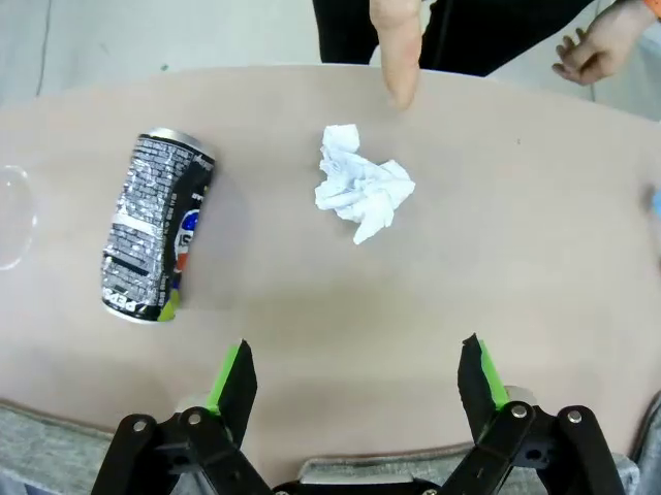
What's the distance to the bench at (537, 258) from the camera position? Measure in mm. 251 mm
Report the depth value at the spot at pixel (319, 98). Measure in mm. 238 mm
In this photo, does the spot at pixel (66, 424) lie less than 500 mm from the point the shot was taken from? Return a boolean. true
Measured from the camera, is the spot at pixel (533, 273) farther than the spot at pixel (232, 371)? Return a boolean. true
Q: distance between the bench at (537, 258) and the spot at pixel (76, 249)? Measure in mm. 348 mm
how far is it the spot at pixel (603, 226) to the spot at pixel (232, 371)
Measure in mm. 295 mm
